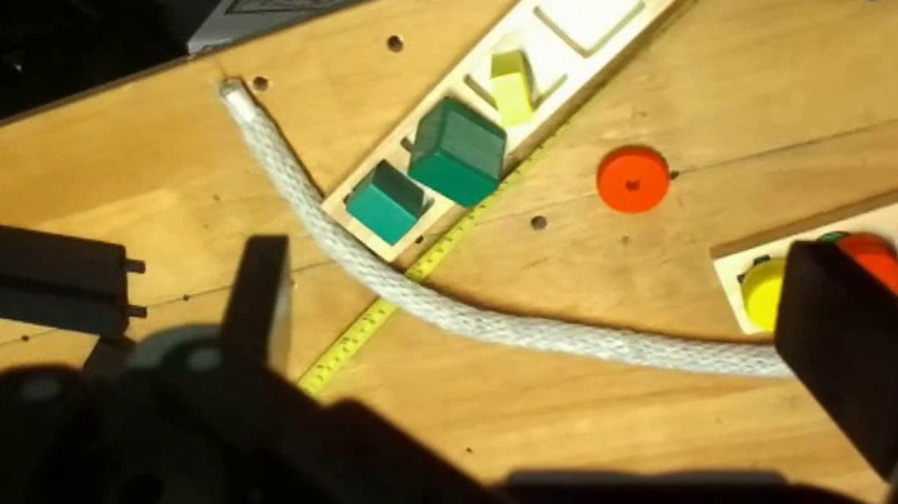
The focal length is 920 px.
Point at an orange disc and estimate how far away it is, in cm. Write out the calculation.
Position in the image: (632, 173)
Endpoints: (597, 180), (669, 180)
Size in the image = 669 - 597 = 72 px
Actual size ~ 3.7 cm
Distance from the camera = focal length * actual size / size in the image = 920 * 3.7 / 72 = 47.3 cm
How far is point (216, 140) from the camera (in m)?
0.529
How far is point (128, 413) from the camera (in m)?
0.112
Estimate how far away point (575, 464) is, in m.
0.599
